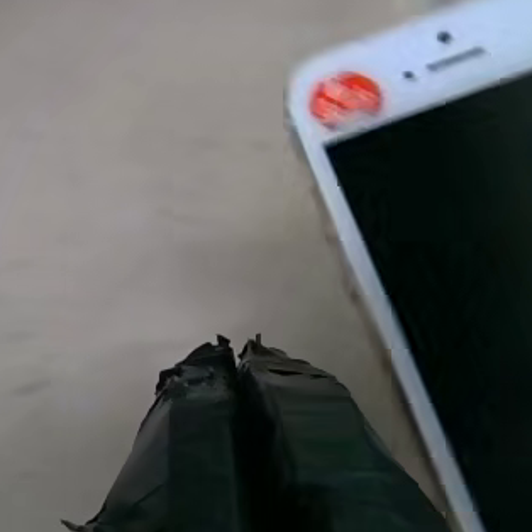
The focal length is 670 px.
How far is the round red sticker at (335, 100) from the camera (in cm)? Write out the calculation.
Actual size ≈ 1.2 cm
Opposite edges: (310, 109), (379, 85)
Size in the image = √((379 - 310)² + (109 - 85)²) = 73 px
Depth = focal length × actual size / size in the image = 670 × 1.2 / 73 = 11.0 cm
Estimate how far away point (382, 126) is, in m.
0.113
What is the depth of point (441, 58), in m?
0.114
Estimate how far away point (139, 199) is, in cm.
12.2
